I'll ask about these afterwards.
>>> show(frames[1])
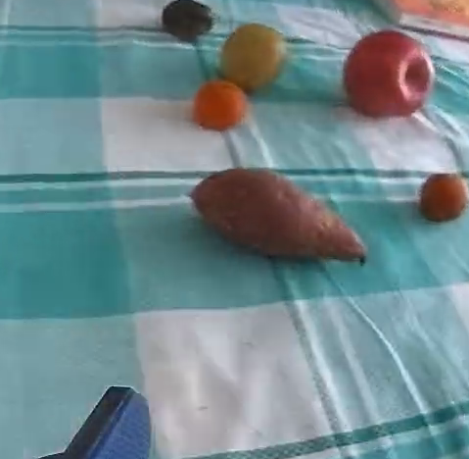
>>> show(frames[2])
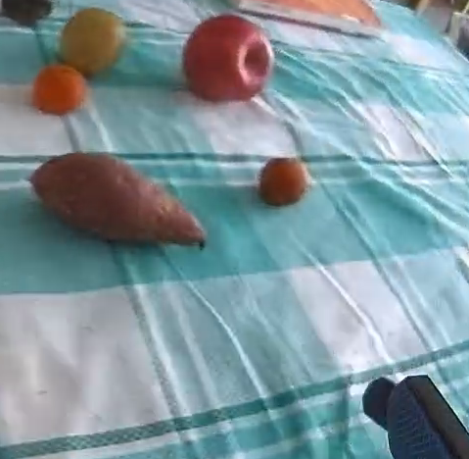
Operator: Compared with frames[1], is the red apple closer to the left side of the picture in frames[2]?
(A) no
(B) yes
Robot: (B)
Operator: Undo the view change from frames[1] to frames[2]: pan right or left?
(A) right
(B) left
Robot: (B)
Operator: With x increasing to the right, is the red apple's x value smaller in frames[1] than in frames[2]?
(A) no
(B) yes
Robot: (A)
